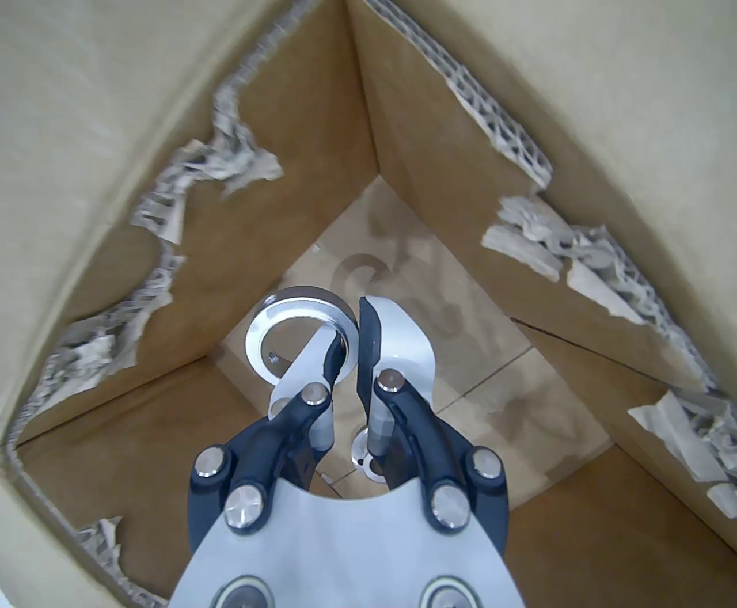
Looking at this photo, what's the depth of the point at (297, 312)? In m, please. 0.115
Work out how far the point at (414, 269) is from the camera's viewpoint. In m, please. 0.224
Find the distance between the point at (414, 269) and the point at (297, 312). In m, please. 0.135
